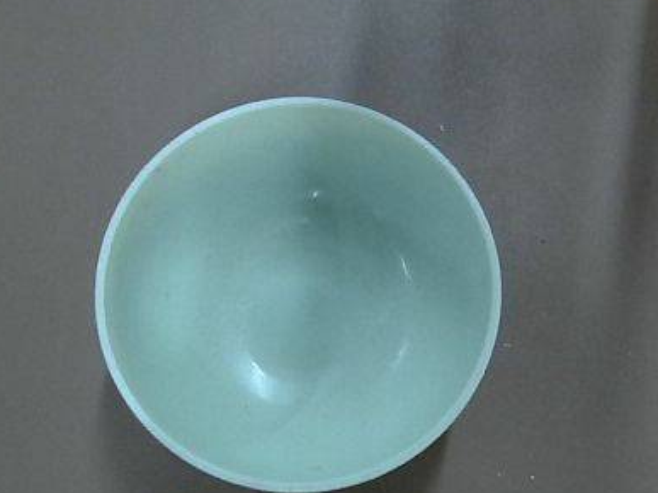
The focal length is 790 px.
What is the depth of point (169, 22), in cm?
34.0
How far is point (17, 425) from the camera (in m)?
0.31
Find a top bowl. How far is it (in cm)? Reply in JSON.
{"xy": [296, 284], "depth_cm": 31.5}
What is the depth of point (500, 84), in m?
0.34
